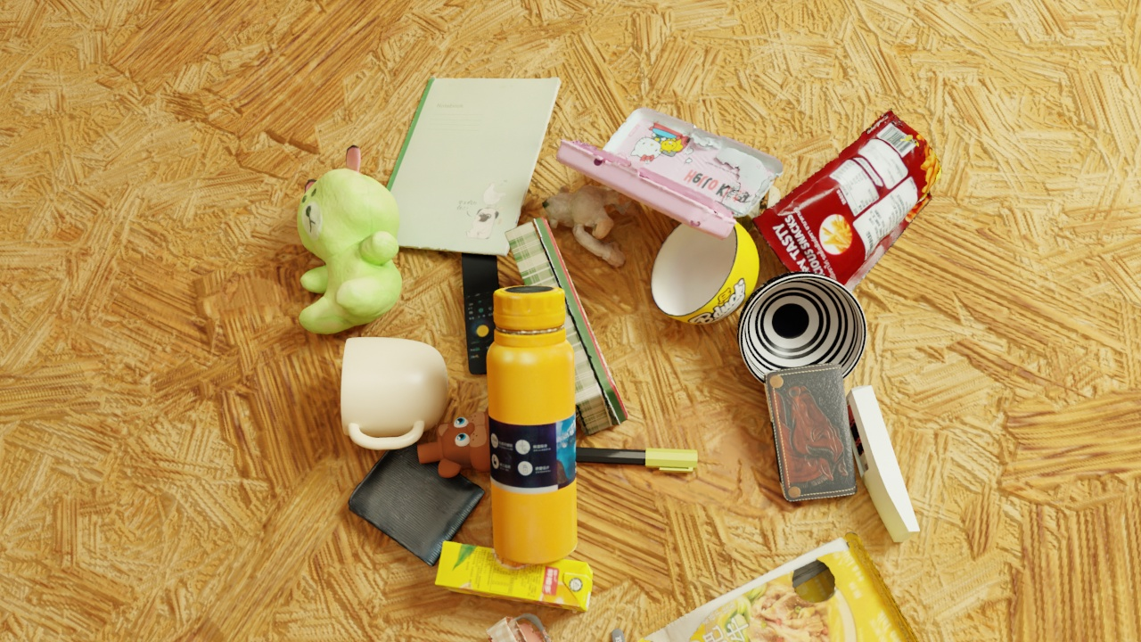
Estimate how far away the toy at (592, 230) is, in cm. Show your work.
Edges: (541, 205), (625, 259)
Physical span parallel to the image plane ≈ 11.0 cm
Span in pixels = √((625 − 541)² + (259 − 205)²) = 100 px
Focal length ≈ 820 px
Depth = focal length × physical span / span in pixels = 820 × 11.0 / 100 = 90.2 cm
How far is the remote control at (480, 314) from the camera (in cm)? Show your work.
Edges: (478, 254), (484, 374)
Physical span parallel to the image plane ≈ 13.0 cm
Span in pixels = √((484 − 478)² + (374 − 254)²) = 120 px
Depth = focal length × physical span / span in pixels = 820 × 13.0 / 120 = 88.8 cm
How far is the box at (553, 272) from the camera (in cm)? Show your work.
Edges: (524, 223), (608, 428)
Physical span parallel to the image plane ≈ 22.2 cm
Span in pixels = √((608 − 524)² + (428 − 223)²) = 222 px
Depth = focal length × physical span / span in pixels = 820 × 22.2 / 222 = 82.0 cm
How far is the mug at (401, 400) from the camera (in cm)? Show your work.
Edges: (392, 337), (392, 449)
Physical span parallel to the image plane ≈ 11.1 cm
Span in pixels = 449 − 337 = 112 px
Depth = focal length × physical span / span in pixels = 820 × 11.1 / 112 = 81.3 cm
